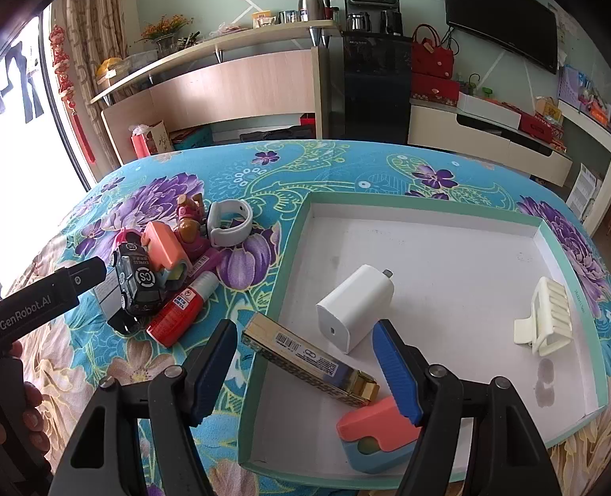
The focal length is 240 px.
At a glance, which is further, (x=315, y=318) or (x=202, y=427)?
(x=315, y=318)

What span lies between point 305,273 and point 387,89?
3.748ft

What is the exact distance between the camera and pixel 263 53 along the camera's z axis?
3.647 ft

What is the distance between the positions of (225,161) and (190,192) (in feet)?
0.276

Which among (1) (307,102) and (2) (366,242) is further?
(1) (307,102)

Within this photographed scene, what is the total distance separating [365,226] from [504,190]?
250 mm

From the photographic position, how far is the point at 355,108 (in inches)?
41.10

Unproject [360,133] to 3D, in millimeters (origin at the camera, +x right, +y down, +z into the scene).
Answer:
(283, -593, 1131)

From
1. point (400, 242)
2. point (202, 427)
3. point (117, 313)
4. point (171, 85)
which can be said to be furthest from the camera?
point (171, 85)

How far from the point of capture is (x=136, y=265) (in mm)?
157

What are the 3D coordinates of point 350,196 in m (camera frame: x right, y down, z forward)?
(0.043, -0.050, 0.229)

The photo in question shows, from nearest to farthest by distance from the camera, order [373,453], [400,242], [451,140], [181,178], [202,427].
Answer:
[373,453]
[202,427]
[400,242]
[181,178]
[451,140]

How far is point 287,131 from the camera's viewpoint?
0.988 m

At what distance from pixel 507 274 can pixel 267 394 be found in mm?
234

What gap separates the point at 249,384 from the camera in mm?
113

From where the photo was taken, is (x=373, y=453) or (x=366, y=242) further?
(x=366, y=242)

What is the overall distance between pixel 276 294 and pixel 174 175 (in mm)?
329

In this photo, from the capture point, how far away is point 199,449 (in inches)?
4.02

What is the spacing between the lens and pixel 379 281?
0.449 feet

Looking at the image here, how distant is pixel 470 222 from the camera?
0.215m

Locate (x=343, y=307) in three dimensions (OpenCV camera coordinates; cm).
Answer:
(2.1, 3.2, 12.7)

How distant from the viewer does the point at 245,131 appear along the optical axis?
5.052 ft

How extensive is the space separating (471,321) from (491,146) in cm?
137.8
